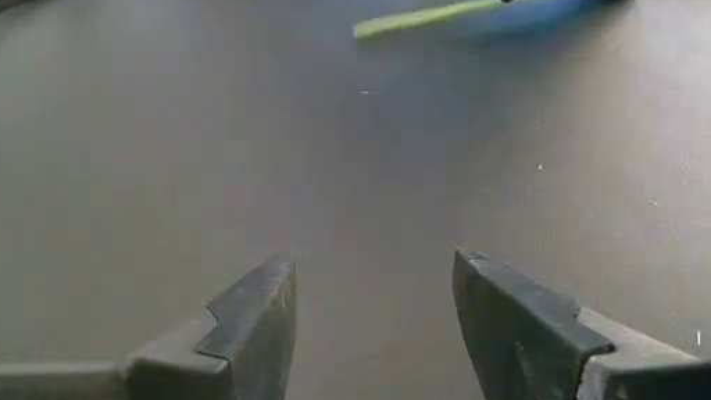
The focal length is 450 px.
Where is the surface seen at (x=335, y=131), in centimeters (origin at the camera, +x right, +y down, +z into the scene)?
(-1.1, -3.8, 24.8)

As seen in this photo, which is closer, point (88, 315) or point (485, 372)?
point (485, 372)

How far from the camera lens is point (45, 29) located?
41.4 cm

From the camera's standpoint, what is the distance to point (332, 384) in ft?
0.544

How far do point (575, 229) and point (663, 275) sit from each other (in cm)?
3.3

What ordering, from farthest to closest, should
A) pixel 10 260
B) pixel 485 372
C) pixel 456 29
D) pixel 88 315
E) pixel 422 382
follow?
pixel 456 29, pixel 10 260, pixel 88 315, pixel 422 382, pixel 485 372

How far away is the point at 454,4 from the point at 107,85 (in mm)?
257

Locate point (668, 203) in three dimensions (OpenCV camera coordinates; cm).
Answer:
(12.7, 0.1, 18.5)

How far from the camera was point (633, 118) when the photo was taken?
0.215 meters

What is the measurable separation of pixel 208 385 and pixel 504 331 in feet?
0.175

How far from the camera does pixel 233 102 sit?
0.284 meters

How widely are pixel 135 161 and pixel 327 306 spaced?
0.522 ft

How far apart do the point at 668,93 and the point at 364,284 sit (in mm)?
175

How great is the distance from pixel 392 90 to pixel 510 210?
0.338 ft

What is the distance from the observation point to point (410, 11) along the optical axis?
0.309 metres

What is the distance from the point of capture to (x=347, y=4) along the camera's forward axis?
13.03 inches

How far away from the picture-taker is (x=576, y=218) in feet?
0.618

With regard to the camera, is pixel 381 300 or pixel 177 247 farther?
pixel 177 247

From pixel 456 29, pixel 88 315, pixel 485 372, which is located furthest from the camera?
pixel 456 29

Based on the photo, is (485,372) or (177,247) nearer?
(485,372)

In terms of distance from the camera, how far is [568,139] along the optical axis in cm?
21.5

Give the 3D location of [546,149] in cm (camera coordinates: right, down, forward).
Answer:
(9.0, -2.4, 21.4)

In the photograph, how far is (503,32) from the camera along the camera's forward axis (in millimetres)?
275
